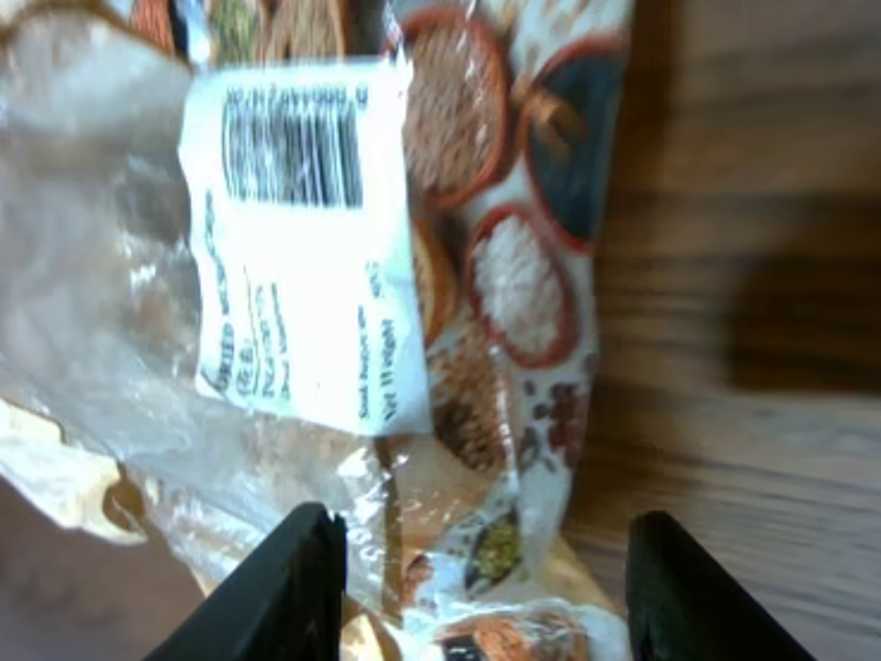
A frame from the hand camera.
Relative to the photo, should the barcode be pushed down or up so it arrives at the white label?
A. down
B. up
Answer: A
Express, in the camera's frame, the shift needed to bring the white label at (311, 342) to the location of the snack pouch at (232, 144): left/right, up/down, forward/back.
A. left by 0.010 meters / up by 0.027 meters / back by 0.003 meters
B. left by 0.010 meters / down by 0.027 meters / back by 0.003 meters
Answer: A
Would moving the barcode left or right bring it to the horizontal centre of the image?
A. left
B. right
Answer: B
